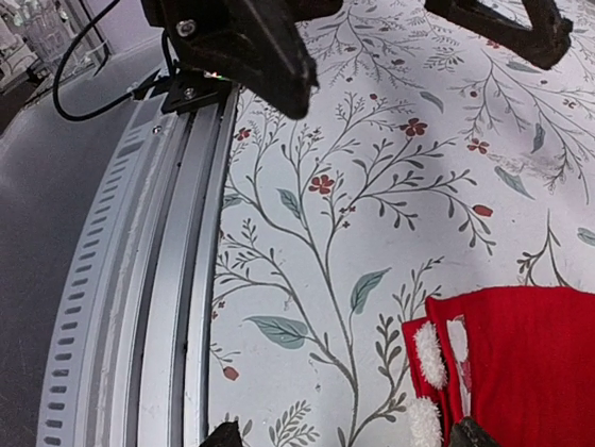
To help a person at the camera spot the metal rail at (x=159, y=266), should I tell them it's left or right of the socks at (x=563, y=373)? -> Left
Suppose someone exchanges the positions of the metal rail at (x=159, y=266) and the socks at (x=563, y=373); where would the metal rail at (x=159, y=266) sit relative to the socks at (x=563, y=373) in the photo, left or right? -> Right
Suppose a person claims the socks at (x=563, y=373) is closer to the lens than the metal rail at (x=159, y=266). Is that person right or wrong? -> Right
